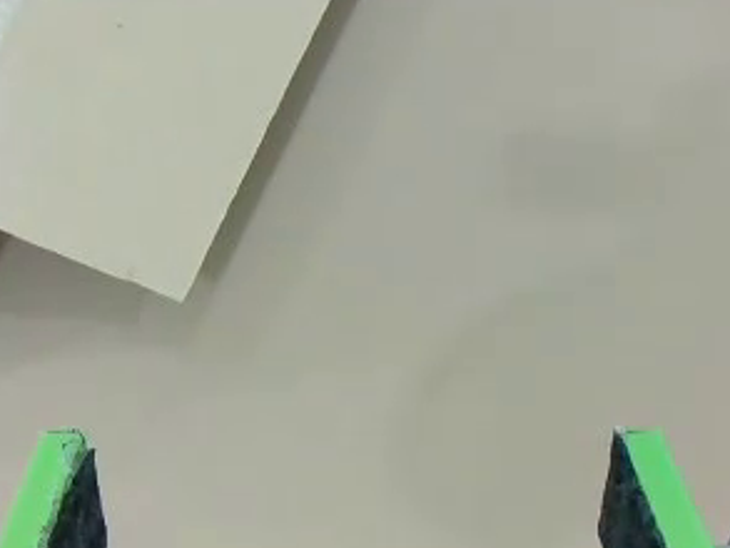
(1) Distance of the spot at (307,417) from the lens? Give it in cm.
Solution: 45.6 cm
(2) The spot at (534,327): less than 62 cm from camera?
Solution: Yes
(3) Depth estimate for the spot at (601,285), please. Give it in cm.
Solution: 46.4 cm
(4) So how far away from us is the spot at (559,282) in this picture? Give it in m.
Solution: 0.463 m
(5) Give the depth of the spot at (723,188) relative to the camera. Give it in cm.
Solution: 46.7 cm
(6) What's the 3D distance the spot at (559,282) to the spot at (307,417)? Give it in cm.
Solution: 14.8 cm
